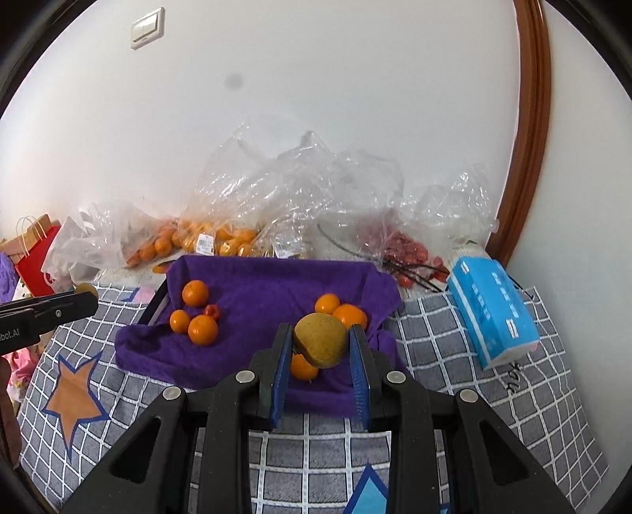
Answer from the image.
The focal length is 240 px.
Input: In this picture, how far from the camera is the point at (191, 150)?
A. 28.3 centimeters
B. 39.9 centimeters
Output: B
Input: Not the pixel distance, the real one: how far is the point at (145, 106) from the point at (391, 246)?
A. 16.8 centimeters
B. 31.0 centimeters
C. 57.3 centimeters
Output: C
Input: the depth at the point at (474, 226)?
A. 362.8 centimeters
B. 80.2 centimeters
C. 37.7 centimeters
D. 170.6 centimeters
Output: C
